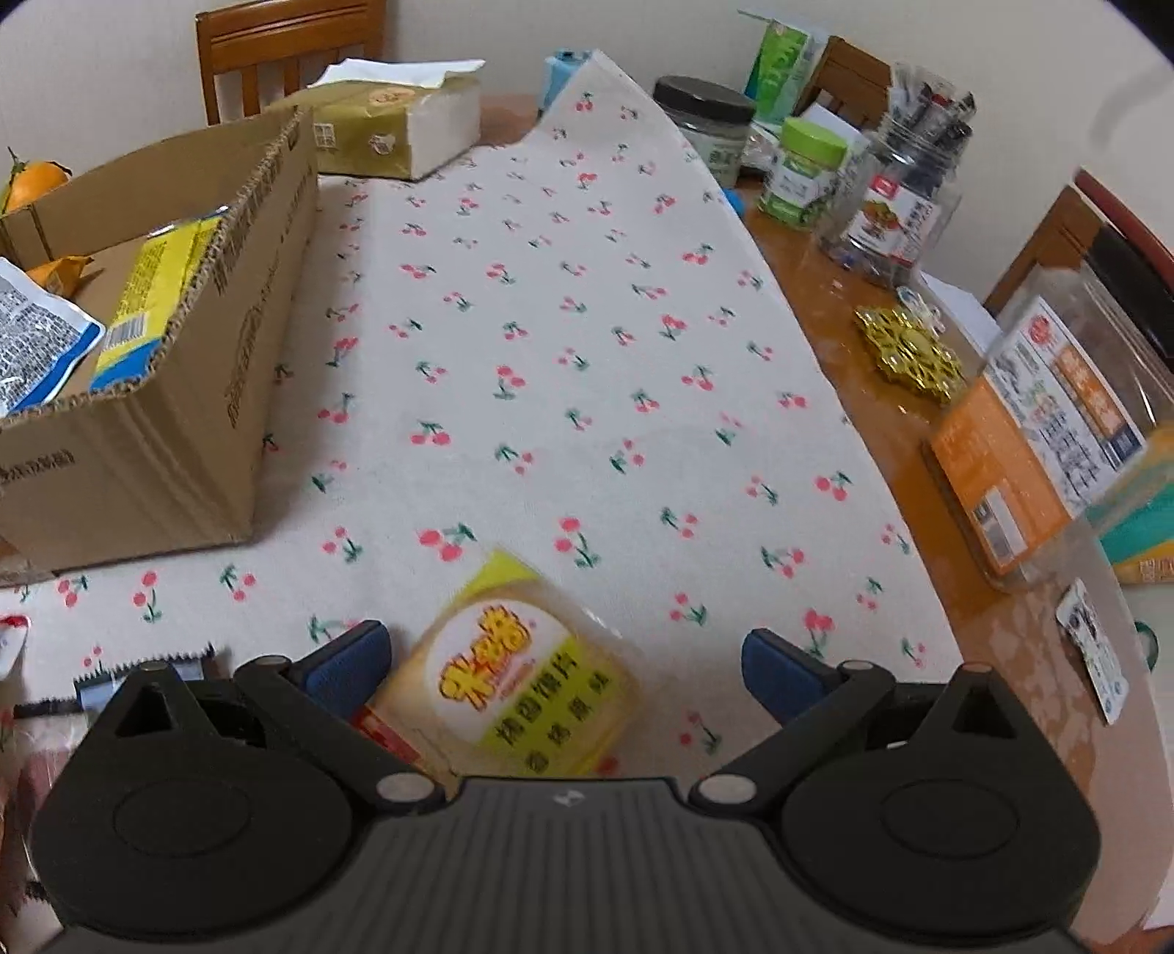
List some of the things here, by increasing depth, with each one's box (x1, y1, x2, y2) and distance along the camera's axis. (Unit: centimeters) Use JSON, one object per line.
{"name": "yellow snack packet", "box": [354, 551, 639, 794], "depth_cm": 13.2}
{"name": "clear plastic jar", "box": [816, 116, 961, 288], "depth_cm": 26.0}
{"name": "cardboard box", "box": [274, 59, 481, 181], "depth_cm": 26.4}
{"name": "clear plastic jar", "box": [653, 76, 756, 188], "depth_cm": 27.9}
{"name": "green lid jar", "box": [759, 117, 848, 229], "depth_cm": 30.2}

